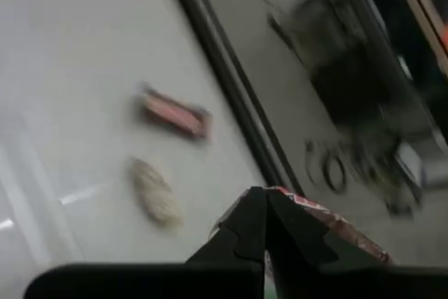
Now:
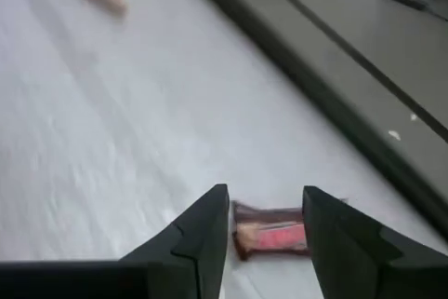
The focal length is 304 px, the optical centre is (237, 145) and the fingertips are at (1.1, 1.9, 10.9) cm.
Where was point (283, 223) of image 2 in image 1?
[174, 105]
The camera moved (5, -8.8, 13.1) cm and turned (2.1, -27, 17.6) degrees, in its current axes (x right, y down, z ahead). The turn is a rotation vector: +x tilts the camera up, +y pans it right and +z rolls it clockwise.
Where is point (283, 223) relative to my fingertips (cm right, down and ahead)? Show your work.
In image 1: (174, 105)
Lens distortion: small
Without the rotation = (174, 105) rotated by (-2.1, 27, -17.6) degrees = (310, 115)
Parallax in y = 115 − 223 = -108 px
Pixels from centre = 115 − 145 = -30 px
Depth = (focal length × move down − pixels from centre × move ahead) ÷ parallax = (304 × (-8.8) − (-30) × 13.1) ÷ (-108) = (-2675.2 − (-393)) ÷ (-108) = -2282.2 ÷ (-108) = 21.1 cm
Right of the camera = (x − centre x) × depth ÷ focal length = (283 − 237) × 21.1 ÷ 304 = 3.2 cm
Down from the camera = (y − centre y) × depth ÷ focal length = (223 − 145) × 21.1 ÷ 304 = 5.4 cm
From the fingertips = (right, down, depth) − fingertips = (3.2, 5.4, 21.1) − (1.1, 1.9, 10.9) = (2.1, 3.5, 10.2) cm
Would closing now pinch that exact spot? no
